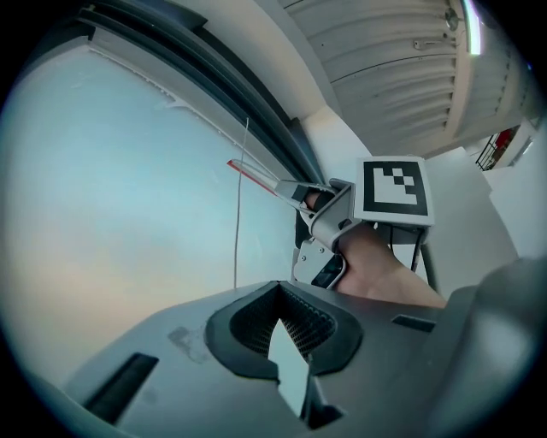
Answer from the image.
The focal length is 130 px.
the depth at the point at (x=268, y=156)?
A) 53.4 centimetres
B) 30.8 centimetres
B
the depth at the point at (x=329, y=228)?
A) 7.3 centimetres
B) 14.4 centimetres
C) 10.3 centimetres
C
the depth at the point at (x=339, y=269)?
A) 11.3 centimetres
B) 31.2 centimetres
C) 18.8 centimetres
A
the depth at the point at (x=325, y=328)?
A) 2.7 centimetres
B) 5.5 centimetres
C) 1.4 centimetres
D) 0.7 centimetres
B
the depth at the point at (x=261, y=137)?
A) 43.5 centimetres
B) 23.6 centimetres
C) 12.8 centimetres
B
